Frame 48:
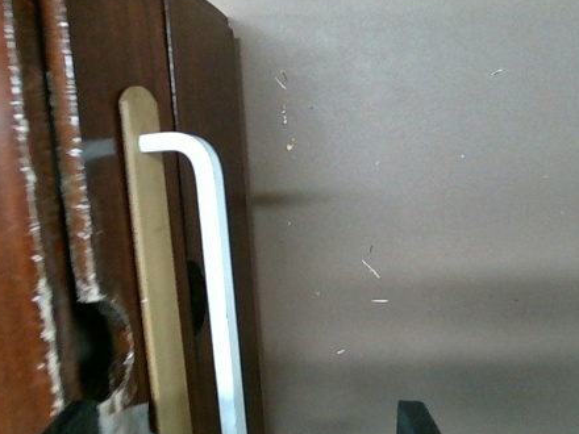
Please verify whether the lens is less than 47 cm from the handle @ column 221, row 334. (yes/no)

Yes

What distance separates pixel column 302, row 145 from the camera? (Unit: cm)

35.4

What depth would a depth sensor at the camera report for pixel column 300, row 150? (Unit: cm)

35.4

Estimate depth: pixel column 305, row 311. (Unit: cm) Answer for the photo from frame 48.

36.6

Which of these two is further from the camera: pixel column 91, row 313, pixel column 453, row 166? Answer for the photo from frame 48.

pixel column 453, row 166

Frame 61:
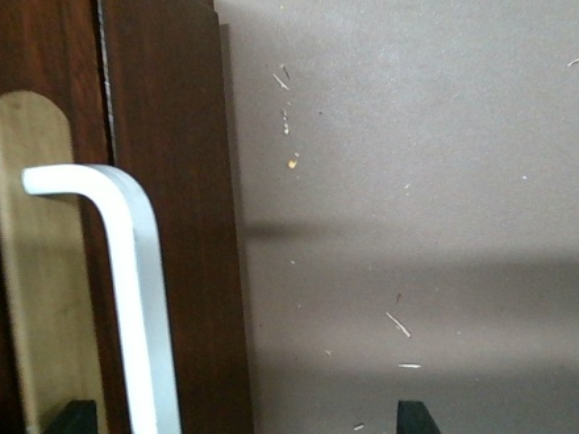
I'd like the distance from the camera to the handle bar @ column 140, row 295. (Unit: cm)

12.9

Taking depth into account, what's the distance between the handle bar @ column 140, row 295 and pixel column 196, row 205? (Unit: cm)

11.0

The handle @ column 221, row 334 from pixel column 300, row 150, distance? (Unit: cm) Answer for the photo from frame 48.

17.7

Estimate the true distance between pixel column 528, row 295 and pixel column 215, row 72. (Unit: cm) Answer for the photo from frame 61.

19.1

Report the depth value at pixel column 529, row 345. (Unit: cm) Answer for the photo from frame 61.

24.9

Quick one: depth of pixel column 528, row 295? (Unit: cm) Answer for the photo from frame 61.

24.7

